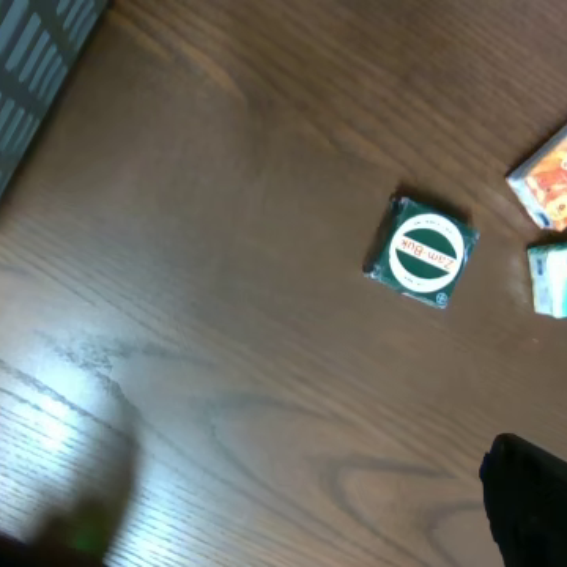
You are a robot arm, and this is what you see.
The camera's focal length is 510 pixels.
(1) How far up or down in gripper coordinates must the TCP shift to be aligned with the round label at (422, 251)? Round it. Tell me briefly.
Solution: Shift 7 centimeters down.
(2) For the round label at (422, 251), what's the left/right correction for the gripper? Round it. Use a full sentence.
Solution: Measured sideways from the fingers, the position of the round label at (422, 251) is 14 centimeters to the right.
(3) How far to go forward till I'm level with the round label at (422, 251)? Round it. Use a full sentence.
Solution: The forward distance from the fingertips along the gripper's pointing direction to the round label at (422, 251) is 27 centimeters.
